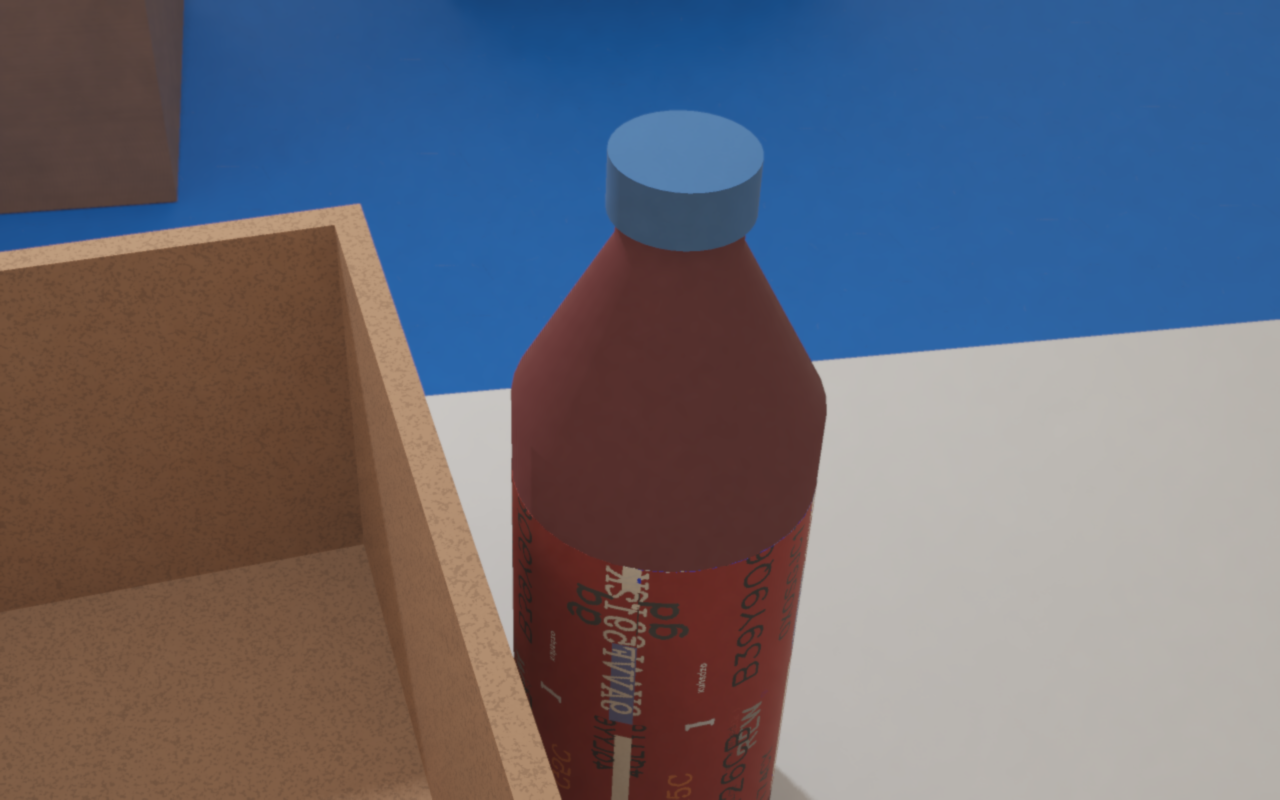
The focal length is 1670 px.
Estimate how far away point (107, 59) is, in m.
1.662
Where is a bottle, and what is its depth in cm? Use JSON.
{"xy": [664, 485], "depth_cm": 33.2}
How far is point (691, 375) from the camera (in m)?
0.327
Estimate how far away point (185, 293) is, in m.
0.435
